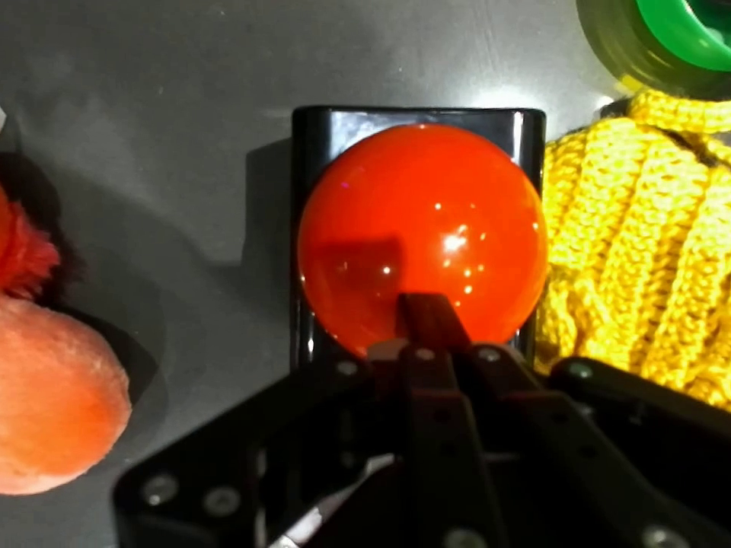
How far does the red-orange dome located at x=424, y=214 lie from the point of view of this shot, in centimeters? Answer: 17.3
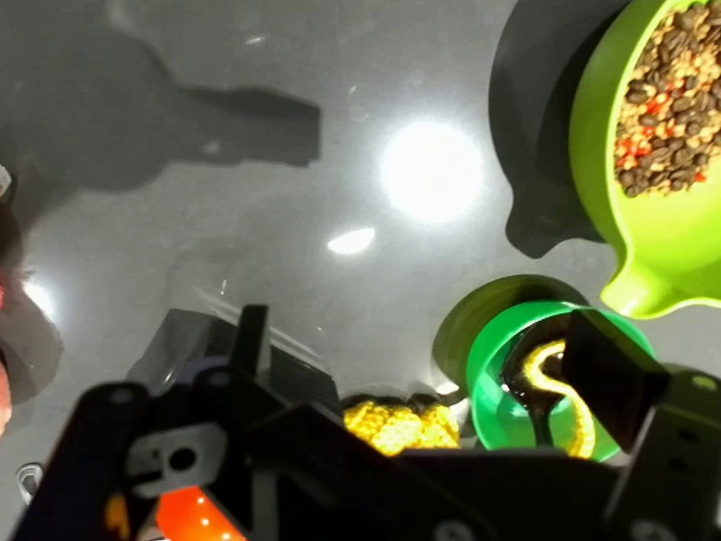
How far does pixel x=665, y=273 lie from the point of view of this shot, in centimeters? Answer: 32.4
